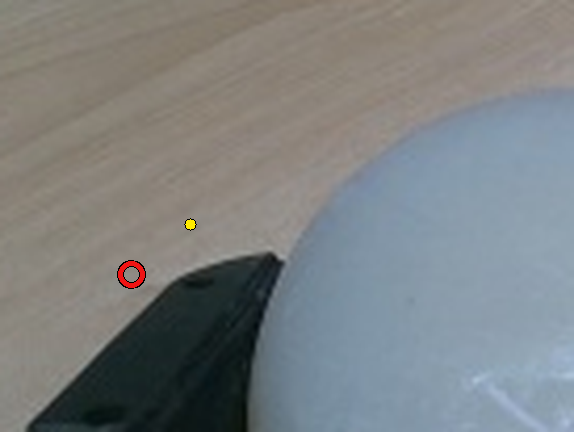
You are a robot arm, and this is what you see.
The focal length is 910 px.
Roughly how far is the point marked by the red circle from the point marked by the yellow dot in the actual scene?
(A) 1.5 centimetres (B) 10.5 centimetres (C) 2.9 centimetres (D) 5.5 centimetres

(A)

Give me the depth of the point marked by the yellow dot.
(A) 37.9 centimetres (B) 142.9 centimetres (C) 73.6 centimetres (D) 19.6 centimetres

(D)

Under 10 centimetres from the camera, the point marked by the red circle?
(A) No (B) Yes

(A)

